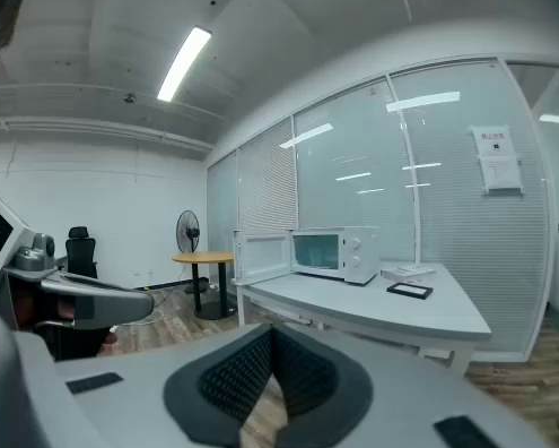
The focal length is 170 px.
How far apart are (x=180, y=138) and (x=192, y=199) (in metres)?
1.16

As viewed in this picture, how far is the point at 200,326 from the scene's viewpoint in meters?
1.51

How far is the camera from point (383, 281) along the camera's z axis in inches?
27.57

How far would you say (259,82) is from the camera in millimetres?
2269

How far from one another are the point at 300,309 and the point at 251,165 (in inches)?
84.78

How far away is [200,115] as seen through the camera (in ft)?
9.27

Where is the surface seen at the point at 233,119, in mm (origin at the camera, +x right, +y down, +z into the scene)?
(-774, -1809, 2665)

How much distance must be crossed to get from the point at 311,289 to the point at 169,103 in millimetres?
3586

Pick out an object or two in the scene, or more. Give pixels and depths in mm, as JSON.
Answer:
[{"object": "microwave", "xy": [334, 252], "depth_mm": 801}]

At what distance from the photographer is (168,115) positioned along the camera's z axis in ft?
8.68

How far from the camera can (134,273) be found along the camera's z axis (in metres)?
2.30

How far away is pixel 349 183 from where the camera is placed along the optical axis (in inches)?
55.95

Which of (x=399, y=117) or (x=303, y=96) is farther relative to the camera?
(x=303, y=96)

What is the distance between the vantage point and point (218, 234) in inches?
113.65

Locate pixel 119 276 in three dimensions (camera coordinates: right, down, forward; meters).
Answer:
(-2.690, 0.826, 2.107)

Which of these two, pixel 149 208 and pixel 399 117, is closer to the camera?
pixel 399 117

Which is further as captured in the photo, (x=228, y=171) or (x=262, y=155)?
(x=228, y=171)

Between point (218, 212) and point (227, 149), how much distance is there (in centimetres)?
108.2
